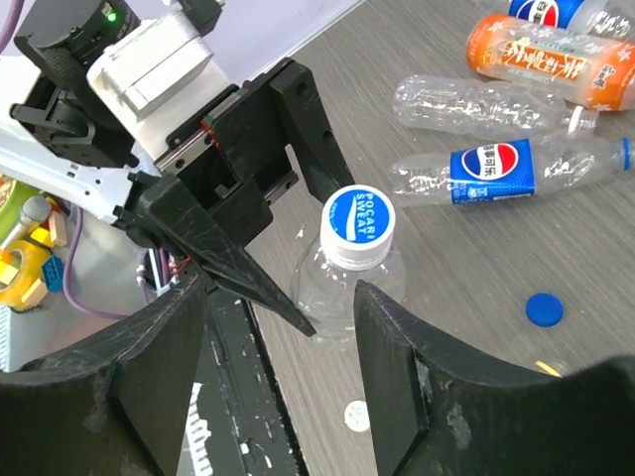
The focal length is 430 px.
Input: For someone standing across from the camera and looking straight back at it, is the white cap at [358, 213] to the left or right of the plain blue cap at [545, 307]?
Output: right
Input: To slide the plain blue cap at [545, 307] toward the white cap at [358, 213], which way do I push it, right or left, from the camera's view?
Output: left
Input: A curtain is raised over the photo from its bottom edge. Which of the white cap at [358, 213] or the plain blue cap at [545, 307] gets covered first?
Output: the plain blue cap
